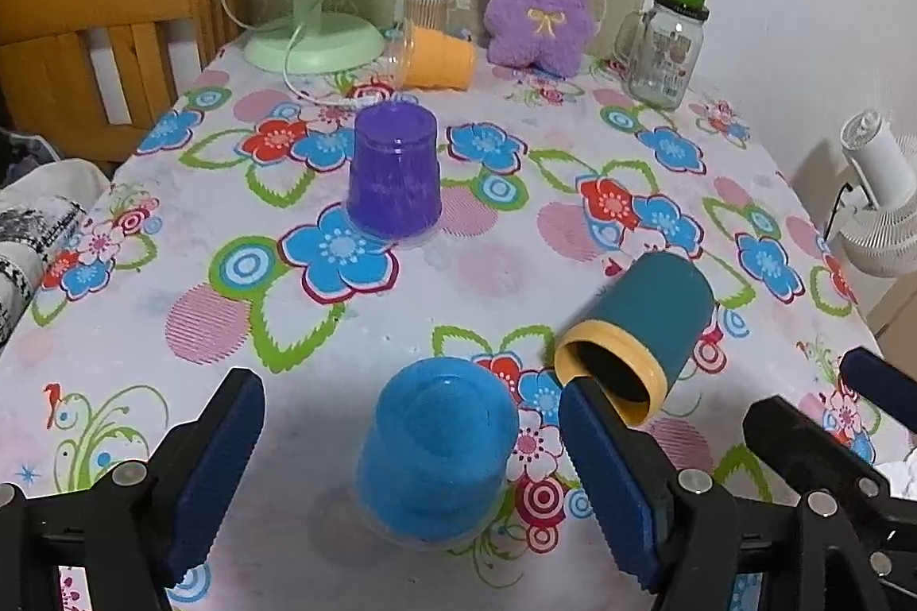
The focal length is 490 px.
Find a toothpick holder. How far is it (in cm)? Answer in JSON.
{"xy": [429, 8], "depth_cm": 57.7}
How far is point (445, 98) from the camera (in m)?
0.497
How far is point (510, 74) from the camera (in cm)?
55.4
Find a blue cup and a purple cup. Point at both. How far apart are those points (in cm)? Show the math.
Blue cup: at (439, 457), depth ≈ 16.0 cm
Purple cup: at (396, 183), depth ≈ 31.0 cm
Gap in the image plane ≈ 11.6 cm
Depth gap = 31.0 - 16.0 = 15.0 cm
Total distance = sqrt(gap in the image plane^2 + depth gap^2) = sqrt(11.6^2 + 15.0^2) = 19.0 cm
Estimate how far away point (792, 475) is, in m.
0.089
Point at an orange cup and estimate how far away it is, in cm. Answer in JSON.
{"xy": [435, 59], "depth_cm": 47.0}
